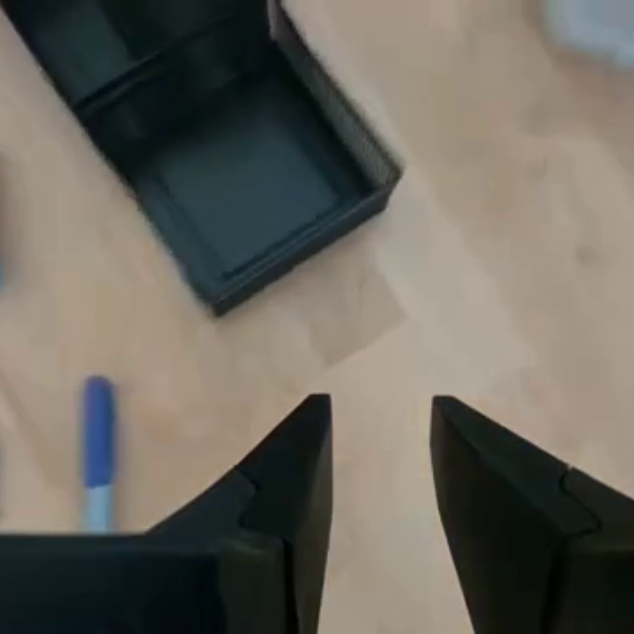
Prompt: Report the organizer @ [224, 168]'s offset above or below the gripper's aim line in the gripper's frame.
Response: up: 1.0 in

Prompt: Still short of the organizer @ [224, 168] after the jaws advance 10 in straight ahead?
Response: no

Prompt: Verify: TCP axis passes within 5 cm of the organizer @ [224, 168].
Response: no

